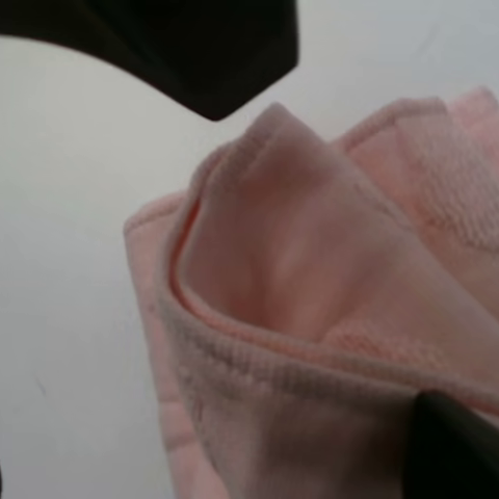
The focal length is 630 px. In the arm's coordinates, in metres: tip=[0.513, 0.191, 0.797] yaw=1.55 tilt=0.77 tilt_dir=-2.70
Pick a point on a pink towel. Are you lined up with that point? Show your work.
Pink towel: pixel (320, 283)
Where the gripper would land, going straight down: (274, 416)
Error right in the picture ≈ 0.018 m
Error up in the picture ≈ 0.031 m
Picture right, in the arm's axes = (cos(yaw), sin(yaw)) = (cos(1.55), sin(1.55)) = (0.021, 1.000)
Picture up, in the arm's axes = (-sin(yaw), cos(yaw)) = (-1.000, 0.021)
Move = error right × picture right + error up × picture up = 0.018 × (0.021, 1.000) + 0.031 × (-1.000, 0.021) = (-0.031, 0.019) m
Target = tip + move = (0.513, 0.191) + (-0.031, 0.019) = (0.482, 0.210) m
Distance to move = √((-0.031)² + 0.019²) = 0.036 m
Lined up (within 0.02 m)? 0.036 ≥ 0.02, so no
